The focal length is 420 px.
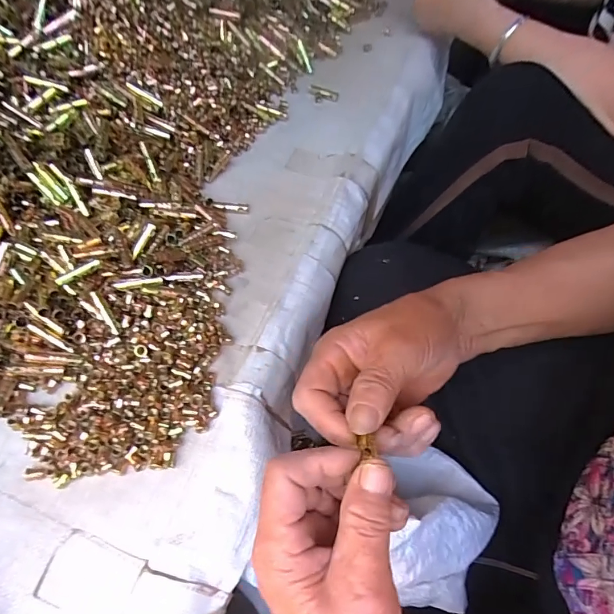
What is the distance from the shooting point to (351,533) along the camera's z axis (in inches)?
7.17

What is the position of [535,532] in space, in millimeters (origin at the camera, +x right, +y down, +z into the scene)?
(222, 224, 412)

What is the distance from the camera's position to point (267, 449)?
0.29 m

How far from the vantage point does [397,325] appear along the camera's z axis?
0.804 ft

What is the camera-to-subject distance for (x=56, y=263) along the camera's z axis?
1.098ft

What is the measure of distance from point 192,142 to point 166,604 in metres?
0.43

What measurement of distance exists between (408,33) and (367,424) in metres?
0.65

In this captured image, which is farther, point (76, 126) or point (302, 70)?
point (302, 70)

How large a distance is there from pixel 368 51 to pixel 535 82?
234 mm

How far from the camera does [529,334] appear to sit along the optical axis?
1.039 feet

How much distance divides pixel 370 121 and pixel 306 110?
8.0cm

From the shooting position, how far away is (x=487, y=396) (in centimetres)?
42.4

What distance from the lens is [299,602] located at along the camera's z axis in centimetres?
17.0

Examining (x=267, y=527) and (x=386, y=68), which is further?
(x=386, y=68)

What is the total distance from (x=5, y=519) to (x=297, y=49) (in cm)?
60.3

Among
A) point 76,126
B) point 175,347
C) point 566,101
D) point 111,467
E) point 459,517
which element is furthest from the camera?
point 566,101

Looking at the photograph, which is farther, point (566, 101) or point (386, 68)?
point (386, 68)

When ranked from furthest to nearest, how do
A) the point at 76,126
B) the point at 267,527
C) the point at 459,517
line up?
1. the point at 76,126
2. the point at 459,517
3. the point at 267,527

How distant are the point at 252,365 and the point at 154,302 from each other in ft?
0.34

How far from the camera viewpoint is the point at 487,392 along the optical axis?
1.391ft

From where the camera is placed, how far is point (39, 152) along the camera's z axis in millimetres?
385

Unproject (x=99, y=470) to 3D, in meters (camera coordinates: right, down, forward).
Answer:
(-0.147, 0.116, 0.271)

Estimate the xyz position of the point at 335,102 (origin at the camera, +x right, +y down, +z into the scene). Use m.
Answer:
(0.031, -0.253, 0.555)
